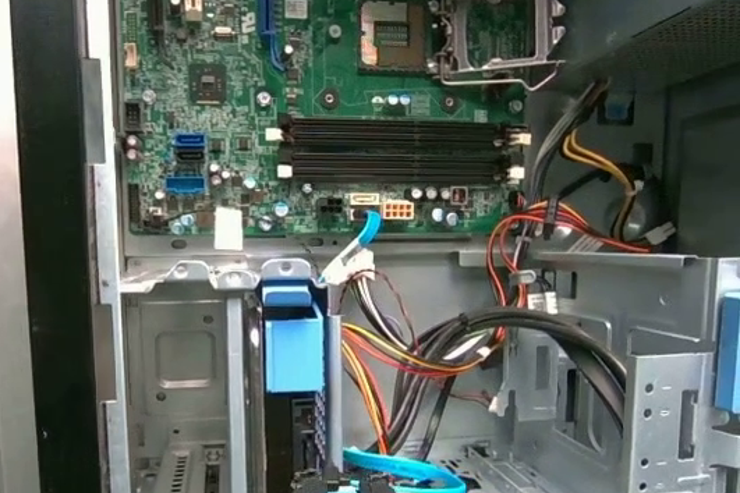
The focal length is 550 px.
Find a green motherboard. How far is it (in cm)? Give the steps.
Position in the image: (286, 102)
Endpoints: (123, 97), (523, 97)
Span in the image = 523 - 123 = 400 px
Physical span ≈ 25.1 cm
Distance = focal length × physical span / span in the image = 550 × 25.1 / 400 = 34.5 cm
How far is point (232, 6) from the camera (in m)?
0.33
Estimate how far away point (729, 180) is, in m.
0.33
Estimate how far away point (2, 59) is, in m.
0.33
